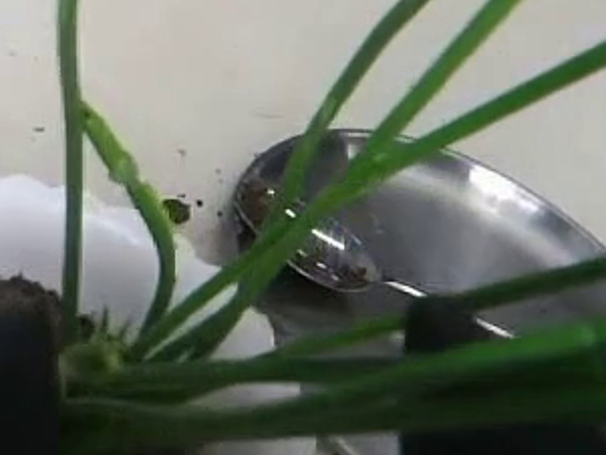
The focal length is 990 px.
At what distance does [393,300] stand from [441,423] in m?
0.29

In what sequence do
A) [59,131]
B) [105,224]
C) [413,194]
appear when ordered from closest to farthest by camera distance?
[105,224] → [59,131] → [413,194]

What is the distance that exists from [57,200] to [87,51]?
206mm

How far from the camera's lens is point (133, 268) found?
0.25 metres

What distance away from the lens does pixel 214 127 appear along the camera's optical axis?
0.43 meters

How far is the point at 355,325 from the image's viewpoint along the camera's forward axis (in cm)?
37.7

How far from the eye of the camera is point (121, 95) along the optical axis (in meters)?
0.42

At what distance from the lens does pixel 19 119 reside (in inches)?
14.95

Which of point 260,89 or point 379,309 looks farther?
point 260,89

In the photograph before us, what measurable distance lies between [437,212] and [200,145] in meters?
0.11

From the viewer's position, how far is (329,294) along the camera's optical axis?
0.38 m

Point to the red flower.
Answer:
[341, 387]

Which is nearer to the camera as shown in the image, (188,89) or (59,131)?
(59,131)

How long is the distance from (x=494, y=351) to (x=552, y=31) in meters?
0.60

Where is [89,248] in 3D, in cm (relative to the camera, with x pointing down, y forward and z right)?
(0.6, 24.9, -5.4)

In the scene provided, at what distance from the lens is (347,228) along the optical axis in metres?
0.40

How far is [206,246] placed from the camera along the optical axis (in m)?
0.38

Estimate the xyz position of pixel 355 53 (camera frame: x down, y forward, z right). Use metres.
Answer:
(-0.093, 0.529, 0.028)
